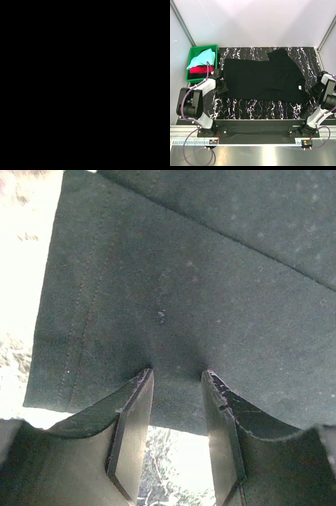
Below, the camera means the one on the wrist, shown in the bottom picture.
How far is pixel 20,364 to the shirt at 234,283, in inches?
4.5 in
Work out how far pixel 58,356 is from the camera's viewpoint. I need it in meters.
0.140 m
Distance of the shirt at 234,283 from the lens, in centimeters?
12.9 cm
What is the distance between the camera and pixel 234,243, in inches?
4.7 in
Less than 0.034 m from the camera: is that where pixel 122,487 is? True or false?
false
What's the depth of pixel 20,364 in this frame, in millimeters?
140 mm
